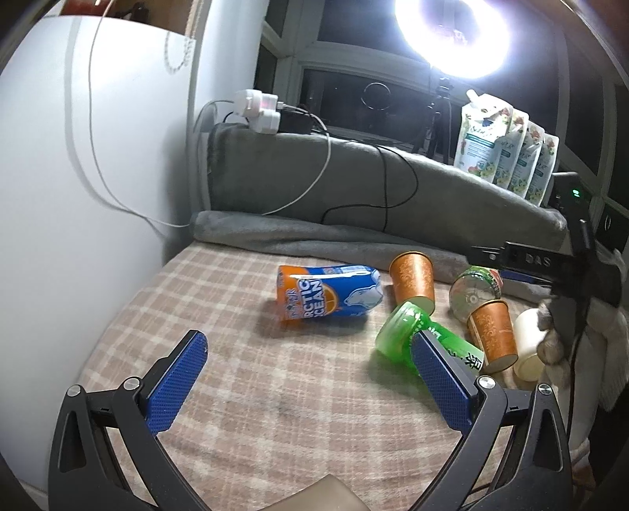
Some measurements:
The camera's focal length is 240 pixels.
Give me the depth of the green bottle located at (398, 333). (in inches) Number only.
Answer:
8.9
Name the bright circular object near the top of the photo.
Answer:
A ring light.
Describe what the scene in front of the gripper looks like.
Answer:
Several containers, including paper cups, a green bottle and a blue and orange package, lie together on a checked pinkish-beige fabric surface. Behind them are grey padded fabric, a row of upright pouches and a glowing ring light in front of dark windows. A second gripper reaches in from the right, held by a gloved hand.
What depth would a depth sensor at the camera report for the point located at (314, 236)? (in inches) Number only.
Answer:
16.1
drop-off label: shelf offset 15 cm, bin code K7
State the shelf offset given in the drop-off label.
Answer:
The shelf offset is 15 cm.
